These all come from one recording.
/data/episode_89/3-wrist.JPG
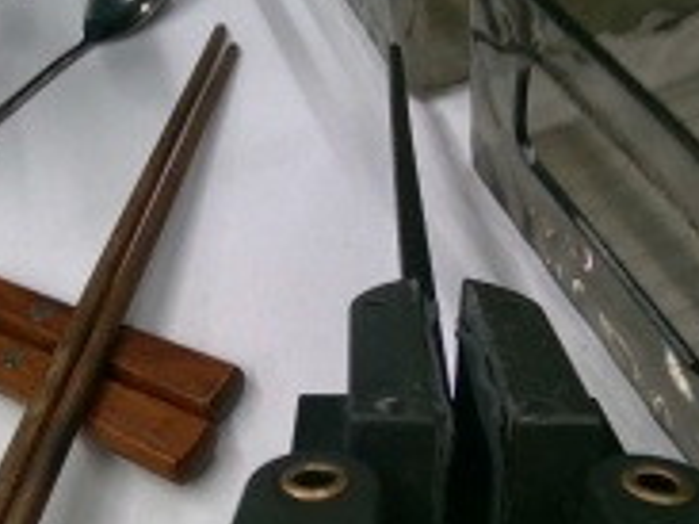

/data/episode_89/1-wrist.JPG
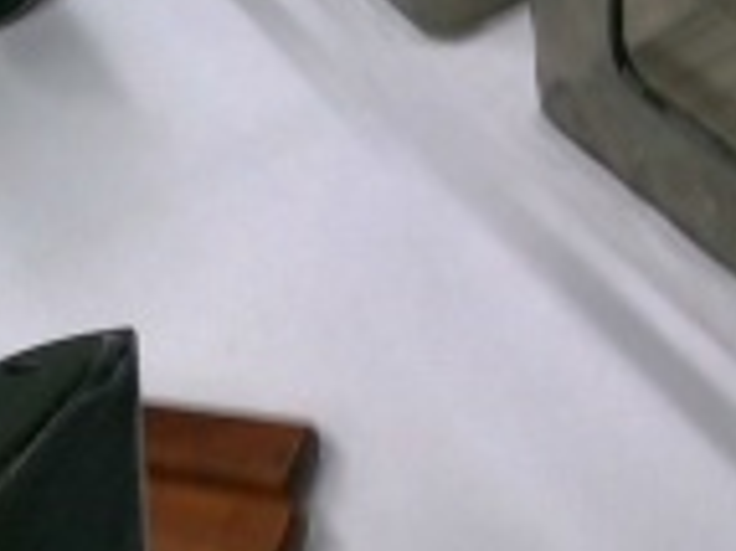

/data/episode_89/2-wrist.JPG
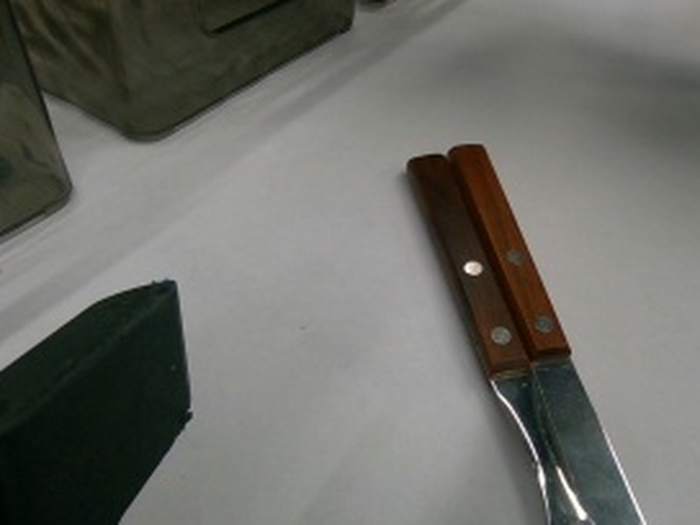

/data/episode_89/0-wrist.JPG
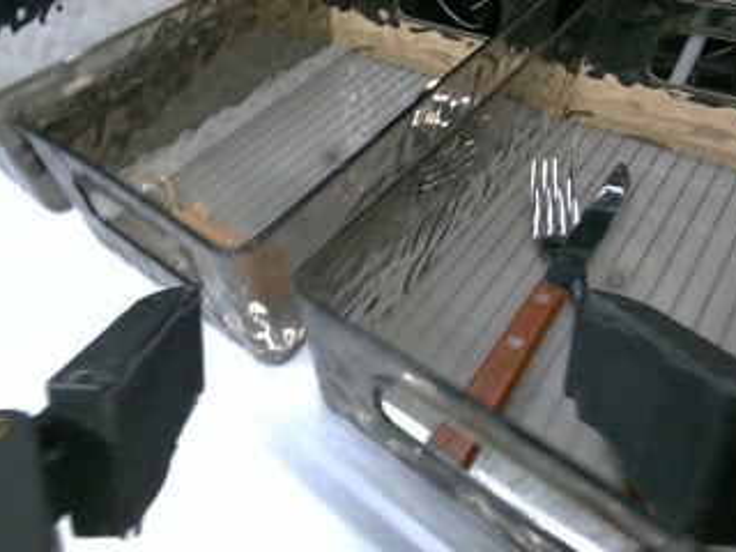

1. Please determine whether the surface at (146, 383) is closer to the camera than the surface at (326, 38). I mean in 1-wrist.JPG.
Yes
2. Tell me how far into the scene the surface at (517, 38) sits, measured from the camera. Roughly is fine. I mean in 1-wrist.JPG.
11 inches
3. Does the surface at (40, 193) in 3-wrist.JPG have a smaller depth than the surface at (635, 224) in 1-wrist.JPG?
No
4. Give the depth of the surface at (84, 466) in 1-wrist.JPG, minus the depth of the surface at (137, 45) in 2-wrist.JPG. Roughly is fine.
-5 inches
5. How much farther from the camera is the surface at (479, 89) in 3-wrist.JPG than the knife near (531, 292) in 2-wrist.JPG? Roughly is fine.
2 inches
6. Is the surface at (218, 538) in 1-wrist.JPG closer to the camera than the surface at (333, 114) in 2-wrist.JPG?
Yes
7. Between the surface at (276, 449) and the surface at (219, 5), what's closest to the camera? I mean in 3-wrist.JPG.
The surface at (276, 449)
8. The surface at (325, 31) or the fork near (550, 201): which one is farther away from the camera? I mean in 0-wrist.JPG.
The surface at (325, 31)
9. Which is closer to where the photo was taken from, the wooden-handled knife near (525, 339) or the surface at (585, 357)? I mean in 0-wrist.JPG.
The surface at (585, 357)
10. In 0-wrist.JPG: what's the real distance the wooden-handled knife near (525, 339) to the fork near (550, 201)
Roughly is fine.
4 inches
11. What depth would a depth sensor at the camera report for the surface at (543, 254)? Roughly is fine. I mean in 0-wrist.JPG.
10 inches
